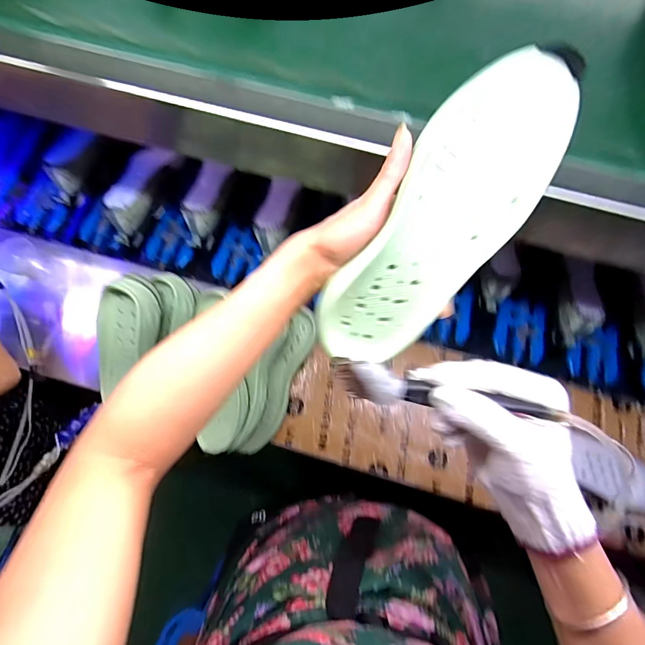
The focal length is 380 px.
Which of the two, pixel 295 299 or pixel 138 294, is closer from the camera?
pixel 295 299

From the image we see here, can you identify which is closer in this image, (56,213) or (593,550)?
(593,550)

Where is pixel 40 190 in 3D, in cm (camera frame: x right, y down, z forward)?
(-56.0, -26.3, 76.2)

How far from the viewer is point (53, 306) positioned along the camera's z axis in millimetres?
689

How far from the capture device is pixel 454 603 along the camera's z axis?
399 millimetres

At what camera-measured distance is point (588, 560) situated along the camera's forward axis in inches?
10.33

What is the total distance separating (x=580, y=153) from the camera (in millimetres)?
352

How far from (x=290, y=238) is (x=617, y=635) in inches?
14.38

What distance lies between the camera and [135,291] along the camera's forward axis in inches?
19.61

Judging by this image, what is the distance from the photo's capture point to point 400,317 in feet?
1.044

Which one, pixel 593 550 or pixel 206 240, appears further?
pixel 206 240

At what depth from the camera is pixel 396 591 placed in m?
0.368

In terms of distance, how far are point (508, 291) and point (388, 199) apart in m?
0.454

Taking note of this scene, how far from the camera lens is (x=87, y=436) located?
0.889ft

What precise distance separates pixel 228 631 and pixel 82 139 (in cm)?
78.4

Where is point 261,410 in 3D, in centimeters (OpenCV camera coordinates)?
(-9.2, 13.2, 57.2)

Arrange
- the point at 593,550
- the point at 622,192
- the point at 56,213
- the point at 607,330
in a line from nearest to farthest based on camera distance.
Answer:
the point at 593,550 → the point at 622,192 → the point at 607,330 → the point at 56,213

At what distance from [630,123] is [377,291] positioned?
11.51 inches

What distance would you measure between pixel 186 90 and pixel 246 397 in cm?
39.2

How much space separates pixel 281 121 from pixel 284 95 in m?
0.022

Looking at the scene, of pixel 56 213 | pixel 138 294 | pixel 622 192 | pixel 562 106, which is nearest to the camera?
pixel 562 106

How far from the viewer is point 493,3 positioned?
0.376m

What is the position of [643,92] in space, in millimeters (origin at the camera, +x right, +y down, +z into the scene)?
(302, -217, 361)
